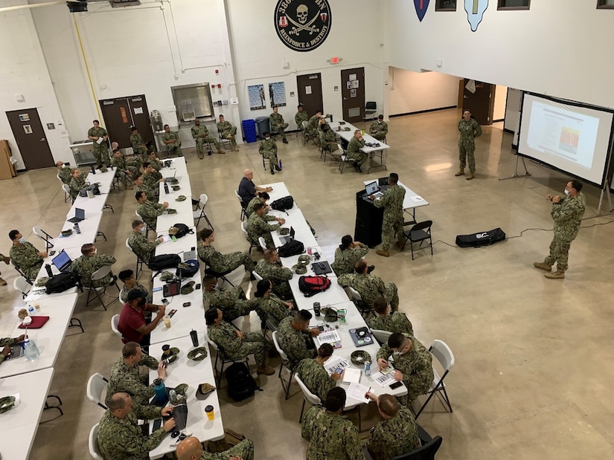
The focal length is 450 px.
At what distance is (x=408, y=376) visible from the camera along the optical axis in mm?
4945

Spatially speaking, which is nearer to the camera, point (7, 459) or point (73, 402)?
point (7, 459)

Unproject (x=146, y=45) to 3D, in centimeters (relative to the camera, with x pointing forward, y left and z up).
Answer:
(1495, 534, 613)

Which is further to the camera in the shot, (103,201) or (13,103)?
(13,103)

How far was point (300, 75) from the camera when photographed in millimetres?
16703

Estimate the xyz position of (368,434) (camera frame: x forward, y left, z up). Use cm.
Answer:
(523, -71, -238)

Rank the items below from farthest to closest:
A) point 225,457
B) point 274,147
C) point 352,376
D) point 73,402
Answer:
1. point 274,147
2. point 73,402
3. point 352,376
4. point 225,457

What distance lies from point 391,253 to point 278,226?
2.35m

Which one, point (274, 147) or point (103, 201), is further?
point (274, 147)

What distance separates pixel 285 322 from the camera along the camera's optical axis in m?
5.62

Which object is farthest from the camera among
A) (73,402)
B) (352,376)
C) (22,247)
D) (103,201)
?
(103,201)

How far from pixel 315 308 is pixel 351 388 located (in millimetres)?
1389

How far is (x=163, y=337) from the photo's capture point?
5.79 meters

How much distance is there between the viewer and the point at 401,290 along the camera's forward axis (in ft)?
25.4

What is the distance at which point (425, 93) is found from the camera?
18.3 m

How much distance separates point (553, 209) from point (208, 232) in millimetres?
5643

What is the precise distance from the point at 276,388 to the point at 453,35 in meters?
10.8

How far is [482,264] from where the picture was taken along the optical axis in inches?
324

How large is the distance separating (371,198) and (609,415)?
510 cm

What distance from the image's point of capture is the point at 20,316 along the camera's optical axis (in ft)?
20.2

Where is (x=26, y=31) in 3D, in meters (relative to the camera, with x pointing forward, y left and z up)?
(13.84, 8.62, 6.11)

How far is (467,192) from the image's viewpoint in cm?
1109

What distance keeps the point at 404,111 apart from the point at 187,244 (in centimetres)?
1313
